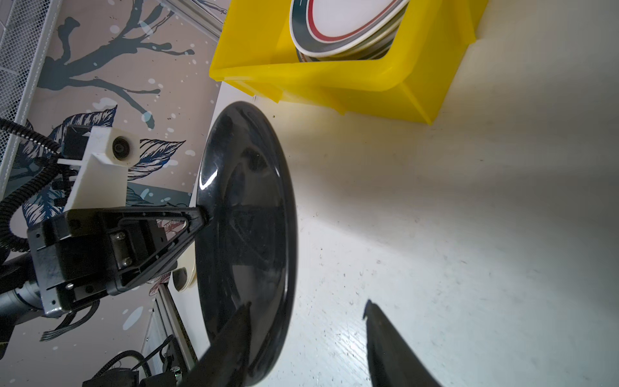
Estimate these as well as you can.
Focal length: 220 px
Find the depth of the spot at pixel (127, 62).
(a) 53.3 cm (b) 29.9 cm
(a) 53.3 cm
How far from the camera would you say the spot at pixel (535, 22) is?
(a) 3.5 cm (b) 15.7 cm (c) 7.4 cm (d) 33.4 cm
(b) 15.7 cm
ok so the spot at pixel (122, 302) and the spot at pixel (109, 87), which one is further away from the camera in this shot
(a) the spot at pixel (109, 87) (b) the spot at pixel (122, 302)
(b) the spot at pixel (122, 302)
